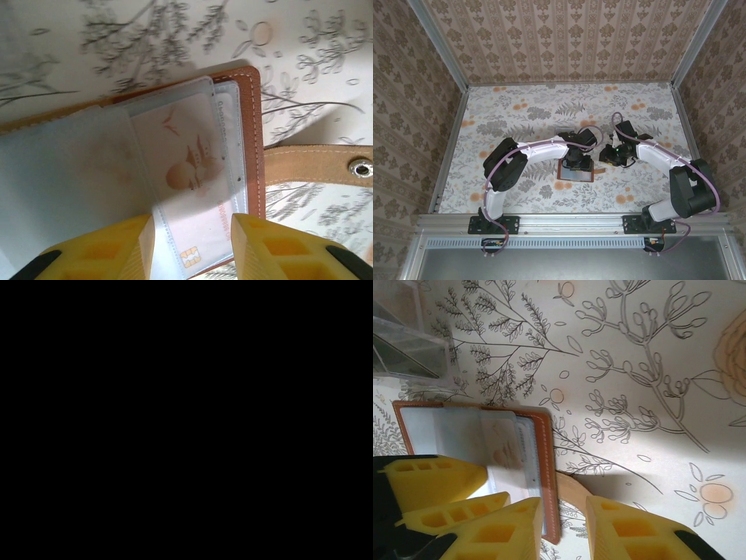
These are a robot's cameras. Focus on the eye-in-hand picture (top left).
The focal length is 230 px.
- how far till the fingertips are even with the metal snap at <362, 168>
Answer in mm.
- ~22 mm
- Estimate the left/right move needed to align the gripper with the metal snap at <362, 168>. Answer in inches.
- right 3.2 in
